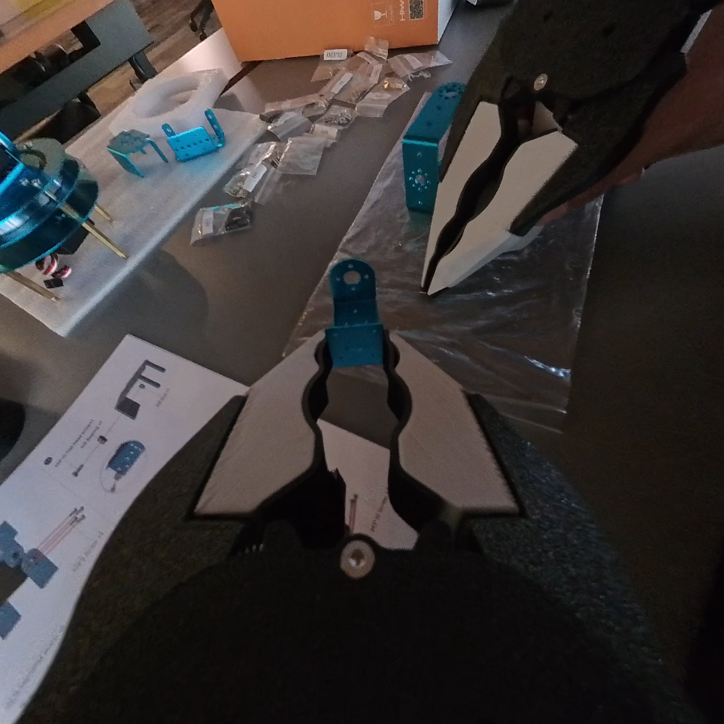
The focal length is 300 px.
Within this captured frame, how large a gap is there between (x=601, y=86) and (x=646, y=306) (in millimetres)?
123

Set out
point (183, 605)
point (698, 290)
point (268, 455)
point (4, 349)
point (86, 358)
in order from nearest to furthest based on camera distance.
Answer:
point (183, 605)
point (268, 455)
point (698, 290)
point (86, 358)
point (4, 349)

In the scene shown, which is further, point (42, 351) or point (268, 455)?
point (42, 351)

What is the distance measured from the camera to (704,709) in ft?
0.368

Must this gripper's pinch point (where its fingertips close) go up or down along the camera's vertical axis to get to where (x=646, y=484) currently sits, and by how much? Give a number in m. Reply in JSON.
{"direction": "down", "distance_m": 0.073}

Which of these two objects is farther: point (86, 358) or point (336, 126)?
point (336, 126)

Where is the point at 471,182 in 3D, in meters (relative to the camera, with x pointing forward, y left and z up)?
(0.170, -0.061, 0.101)

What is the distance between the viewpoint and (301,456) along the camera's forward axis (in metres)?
0.074

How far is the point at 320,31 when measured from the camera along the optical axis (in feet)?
1.220

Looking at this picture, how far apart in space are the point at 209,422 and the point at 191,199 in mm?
316

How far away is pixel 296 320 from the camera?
0.737 feet

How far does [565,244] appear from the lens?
0.687 ft

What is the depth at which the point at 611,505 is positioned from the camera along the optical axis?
0.473 feet

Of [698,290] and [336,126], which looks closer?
[698,290]

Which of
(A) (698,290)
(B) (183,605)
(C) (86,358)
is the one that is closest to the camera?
(B) (183,605)

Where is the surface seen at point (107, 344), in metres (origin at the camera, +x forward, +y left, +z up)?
(0.249, 0.209, 0.014)

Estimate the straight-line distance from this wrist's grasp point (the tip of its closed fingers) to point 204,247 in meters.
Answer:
0.212

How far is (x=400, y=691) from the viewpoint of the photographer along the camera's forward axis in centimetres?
3.9

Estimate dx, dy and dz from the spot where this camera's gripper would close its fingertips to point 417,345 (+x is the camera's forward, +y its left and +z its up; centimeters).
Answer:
(4.5, -3.6, -0.4)

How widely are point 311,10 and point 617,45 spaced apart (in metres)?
0.412

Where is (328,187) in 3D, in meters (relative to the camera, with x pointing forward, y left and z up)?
(0.282, 0.031, 0.161)

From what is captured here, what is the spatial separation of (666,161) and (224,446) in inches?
13.44

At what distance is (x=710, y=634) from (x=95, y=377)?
1.238 ft

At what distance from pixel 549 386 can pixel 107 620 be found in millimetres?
194

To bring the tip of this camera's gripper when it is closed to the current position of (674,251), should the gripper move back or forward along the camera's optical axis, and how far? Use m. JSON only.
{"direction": "forward", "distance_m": 0.040}

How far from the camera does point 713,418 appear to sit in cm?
15.1

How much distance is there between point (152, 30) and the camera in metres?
2.798
